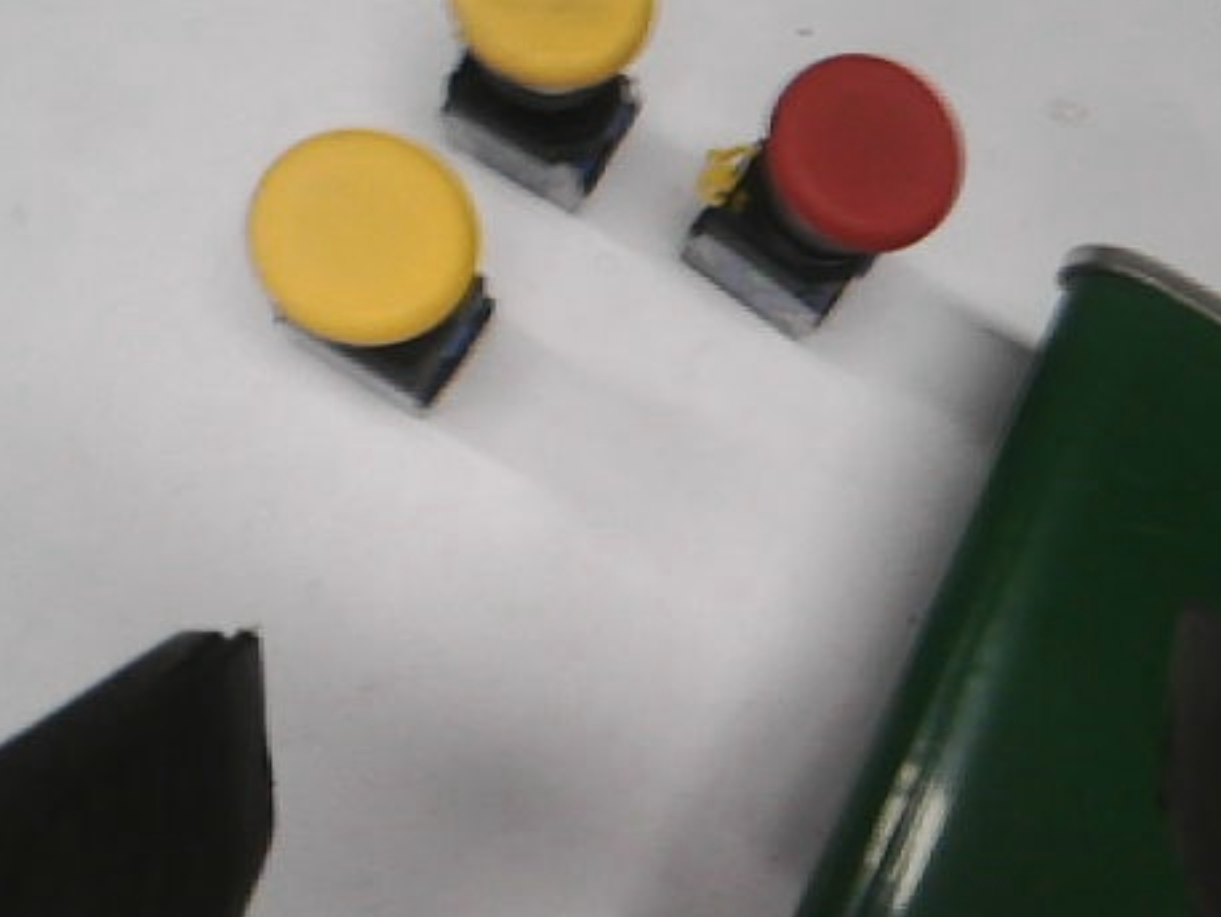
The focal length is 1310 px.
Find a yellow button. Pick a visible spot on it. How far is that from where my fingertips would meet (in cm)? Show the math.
Where the fingertips would meet: at (712, 789), depth ≈ 11.6 cm
Yellow button: at (361, 227), depth ≈ 22.3 cm
Ahead = object depth − fingertip depth = 22.3 − 11.6 = 10.7 cm
Right of the fingertips ≈ -6.0 cm
Down from the fingertips ≈ -6.5 cm
Total distance = √(ahead² + right² + down²) = √(10.7² + (-6.0)² + (-6.5)²) = 13.9 cm
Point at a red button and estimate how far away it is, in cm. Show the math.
Position in the image: (865, 150)
Edges: (785, 94), (945, 214)
Size in pixels = √((945 − 785)² + (214 − 94)²) = 200 px
Actual size ≈ 3.7 cm
Distance = focal length × actual size / size in pixels = 1310 × 3.7 / 200 = 24.2 cm
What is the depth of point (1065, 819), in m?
0.233
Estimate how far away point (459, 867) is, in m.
0.278
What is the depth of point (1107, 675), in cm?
24.0
